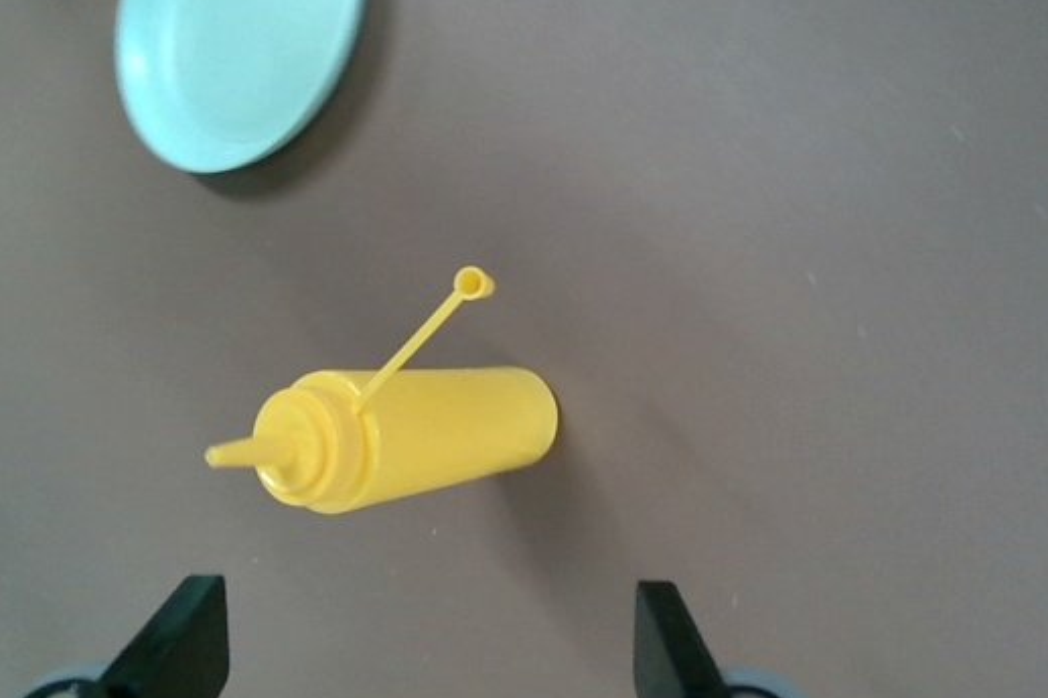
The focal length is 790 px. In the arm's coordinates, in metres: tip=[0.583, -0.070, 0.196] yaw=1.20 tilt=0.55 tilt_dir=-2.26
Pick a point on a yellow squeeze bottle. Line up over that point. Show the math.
Yellow squeeze bottle: at (347, 439)
Spot straight below the gripper: (689, 477)
Gap right in the picture ≈ -0.068 m
Gap up in the picture ≈ 0.027 m
Picture right, in the arm's axes = (cos(yaw), sin(yaw)) = (cos(1.20), sin(1.20)) = (0.362, 0.932)
Picture up, in the arm's axes = (-sin(yaw), cos(yaw)) = (-0.932, 0.362)
Move = gap right × picture right + gap up × picture up = -0.068 × (0.362, 0.932) + 0.027 × (-0.932, 0.362) = (-0.050, -0.054) m
New position = tip + move = (0.583, -0.070) + (-0.050, -0.054) = (0.533, -0.124) m
Distance to move = √((-0.050)² + (-0.054)²) = 0.074 m
Already lined up (within 0.02 m)? 0.074 ≥ 0.02, so no
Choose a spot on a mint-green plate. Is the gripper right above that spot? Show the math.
Mint-green plate: at (238, 17)
Spot straight below the gripper: (689, 477)
Gap right in the picture ≈ -0.272 m
Gap up in the picture ≈ 0.263 m
Picture right, in the arm's axes = (cos(yaw), sin(yaw)) = (cos(1.20), sin(1.20)) = (0.362, 0.932)
Picture up, in the arm's axes = (-sin(yaw), cos(yaw)) = (-0.932, 0.362)
Move = gap right × picture right + gap up × picture up = -0.272 × (0.362, 0.932) + 0.263 × (-0.932, 0.362) = (-0.344, -0.158) m
New position = tip + move = (0.583, -0.070) + (-0.344, -0.158) = (0.239, -0.228) m
Distance to move = √((-0.344)² + (-0.158)²) = 0.379 m
Lined up (within 0.02 m)? 0.379 ≥ 0.02, so no
